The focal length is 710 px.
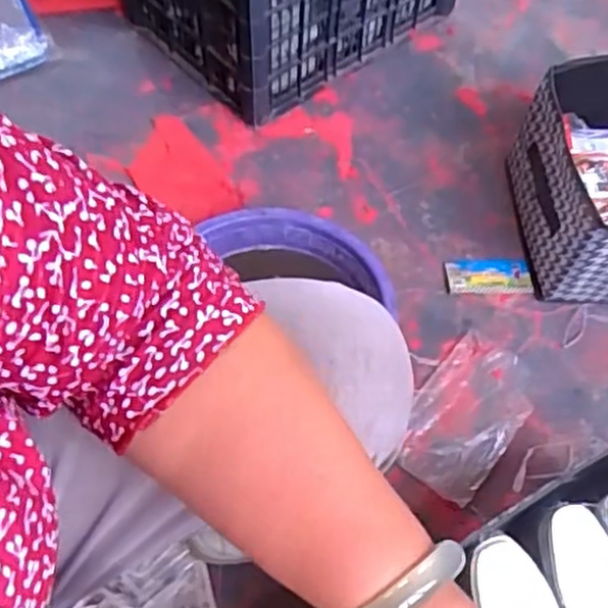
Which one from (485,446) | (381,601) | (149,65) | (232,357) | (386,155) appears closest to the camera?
(381,601)

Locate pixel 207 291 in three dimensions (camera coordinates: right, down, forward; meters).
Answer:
(-0.045, -0.006, 0.347)

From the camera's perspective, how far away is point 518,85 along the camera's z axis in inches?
48.17

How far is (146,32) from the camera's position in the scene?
1.28 m

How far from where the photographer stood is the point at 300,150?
1.14 m

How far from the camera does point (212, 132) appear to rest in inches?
45.97

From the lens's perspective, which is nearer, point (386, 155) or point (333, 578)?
point (333, 578)

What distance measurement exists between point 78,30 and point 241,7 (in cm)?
46.7

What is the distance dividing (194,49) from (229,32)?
15.7cm

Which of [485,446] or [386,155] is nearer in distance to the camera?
[485,446]

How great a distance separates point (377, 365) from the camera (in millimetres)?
406

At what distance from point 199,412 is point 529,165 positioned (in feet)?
2.70

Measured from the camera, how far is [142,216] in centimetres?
34.6

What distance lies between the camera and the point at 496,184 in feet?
3.60

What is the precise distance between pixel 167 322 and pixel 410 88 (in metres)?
1.00

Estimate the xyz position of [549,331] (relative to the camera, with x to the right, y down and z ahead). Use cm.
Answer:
(34.1, 3.7, 96.4)

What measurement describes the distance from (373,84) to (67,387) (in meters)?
1.01

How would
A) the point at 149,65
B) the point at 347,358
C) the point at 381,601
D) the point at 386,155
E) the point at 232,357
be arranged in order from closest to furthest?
1. the point at 381,601
2. the point at 232,357
3. the point at 347,358
4. the point at 386,155
5. the point at 149,65

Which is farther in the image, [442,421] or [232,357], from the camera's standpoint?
[442,421]

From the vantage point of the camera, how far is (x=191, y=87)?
1213 mm

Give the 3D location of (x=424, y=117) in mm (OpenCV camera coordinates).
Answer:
(205, -314, 1184)

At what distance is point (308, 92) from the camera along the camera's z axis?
119.2cm

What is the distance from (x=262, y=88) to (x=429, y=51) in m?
0.36
